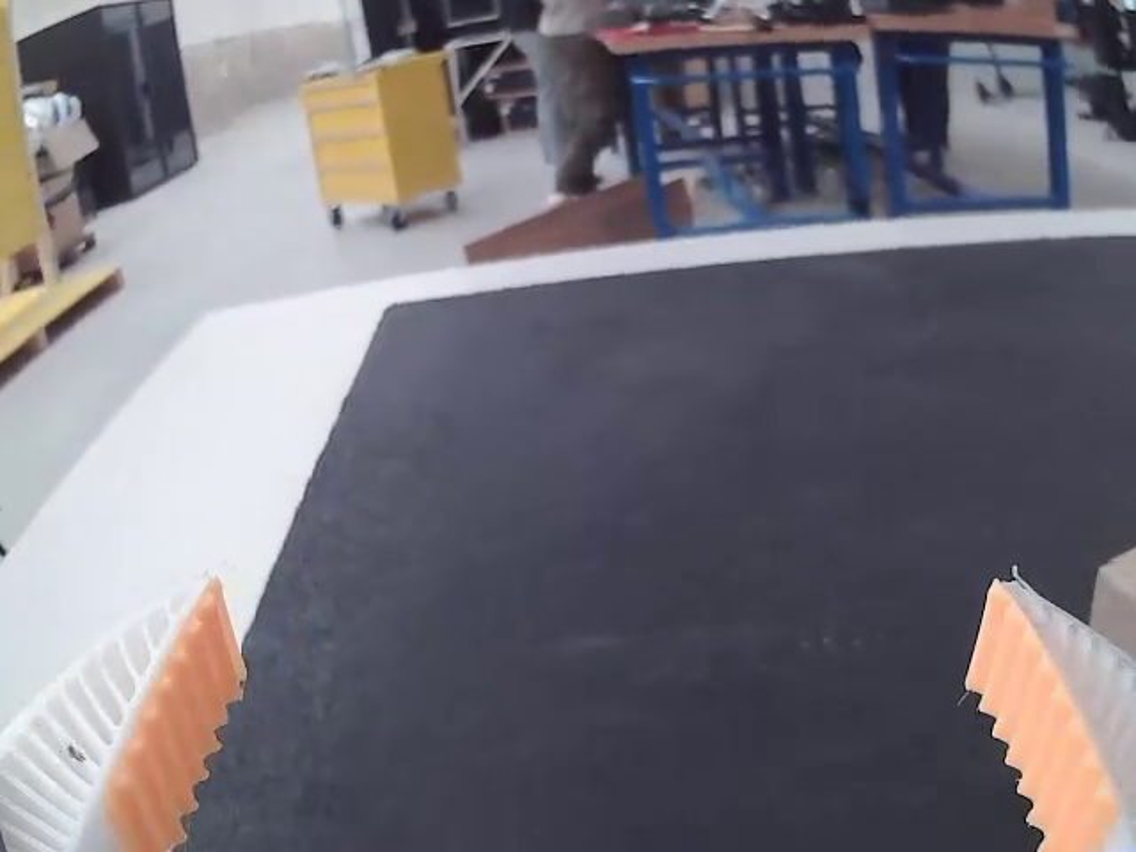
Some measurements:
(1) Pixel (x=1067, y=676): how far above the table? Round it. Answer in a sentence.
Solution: Its height is 20 centimeters.
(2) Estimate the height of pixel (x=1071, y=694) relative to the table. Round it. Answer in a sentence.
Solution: It's 20 centimeters up.
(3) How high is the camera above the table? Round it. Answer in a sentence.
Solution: The camera is at 27 centimeters.
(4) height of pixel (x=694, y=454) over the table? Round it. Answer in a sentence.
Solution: Its height is 0 centimeters.
